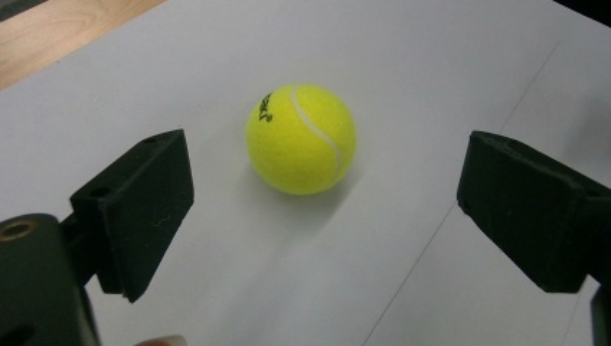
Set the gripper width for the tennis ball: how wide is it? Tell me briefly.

That'd be about 0.061 metres.

